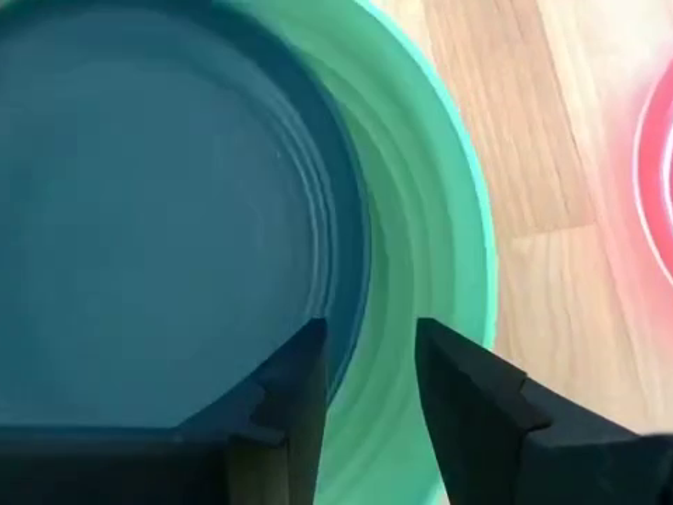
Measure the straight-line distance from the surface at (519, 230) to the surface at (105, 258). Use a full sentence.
The estimated distance from the surface at (105, 258) to the surface at (519, 230) is 157mm.
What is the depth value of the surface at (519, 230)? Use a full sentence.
The depth of the surface at (519, 230) is 181mm.
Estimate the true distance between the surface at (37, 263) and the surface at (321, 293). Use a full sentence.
From the surface at (37, 263) to the surface at (321, 293) it is 104mm.
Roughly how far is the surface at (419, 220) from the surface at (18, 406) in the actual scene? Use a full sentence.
Measured point to point, the surface at (419, 220) and the surface at (18, 406) are 152mm apart.
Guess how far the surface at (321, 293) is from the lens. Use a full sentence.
The surface at (321, 293) is at a depth of 153mm.
